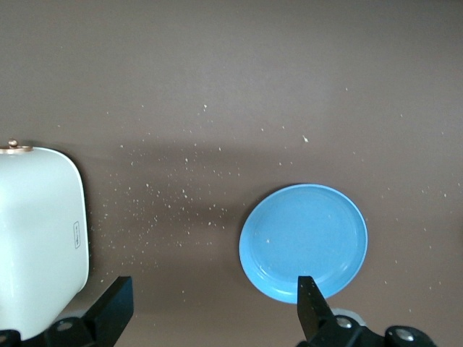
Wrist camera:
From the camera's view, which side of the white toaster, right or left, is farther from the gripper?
Left.

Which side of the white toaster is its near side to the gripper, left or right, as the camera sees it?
Right.

